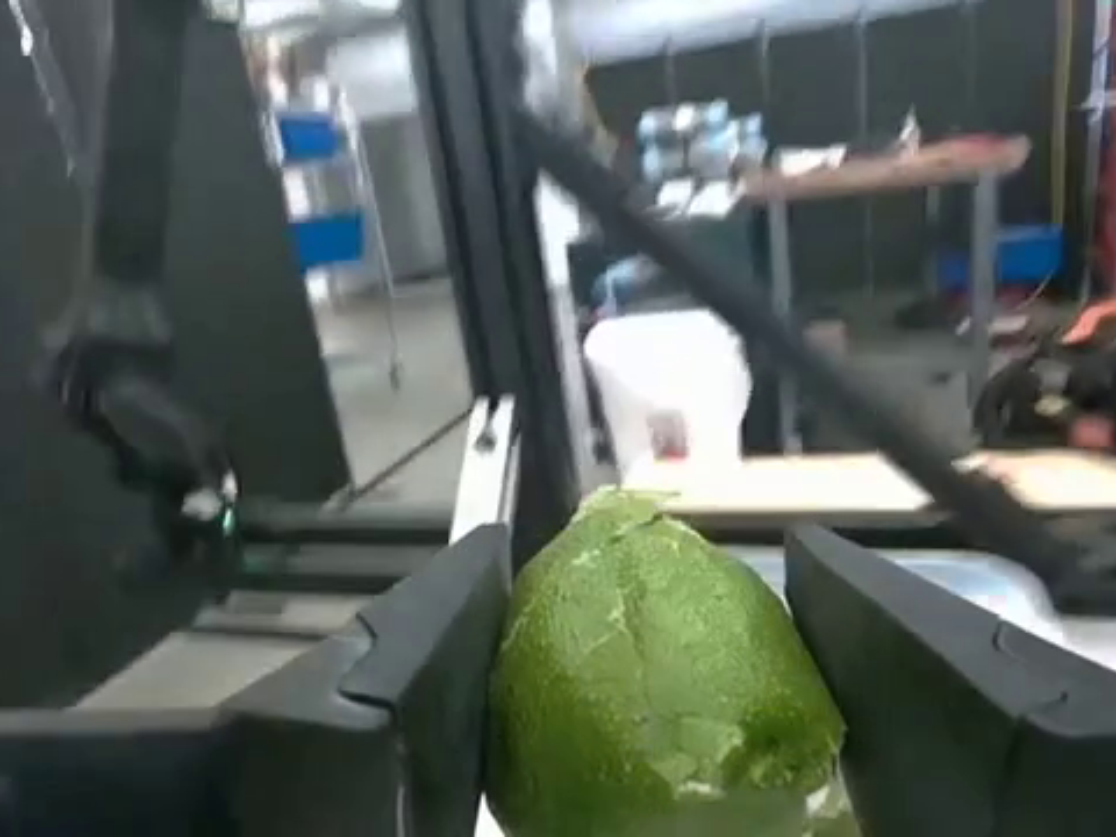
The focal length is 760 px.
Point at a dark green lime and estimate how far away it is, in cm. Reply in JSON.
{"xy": [647, 682], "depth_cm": 7.6}
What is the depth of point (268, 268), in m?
2.41
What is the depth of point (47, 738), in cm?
3.4
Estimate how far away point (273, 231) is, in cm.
244.3
